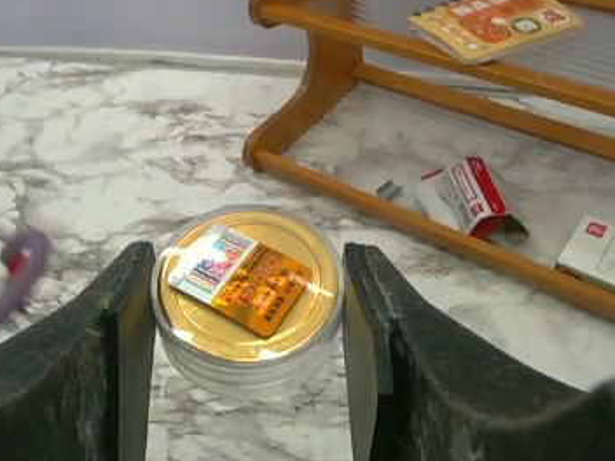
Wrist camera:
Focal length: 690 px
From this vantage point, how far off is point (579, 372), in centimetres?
48.2
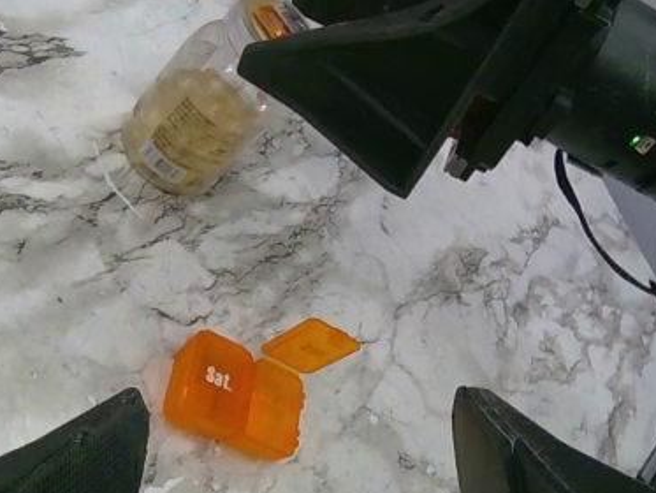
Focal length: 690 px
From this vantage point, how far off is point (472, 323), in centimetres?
45.6
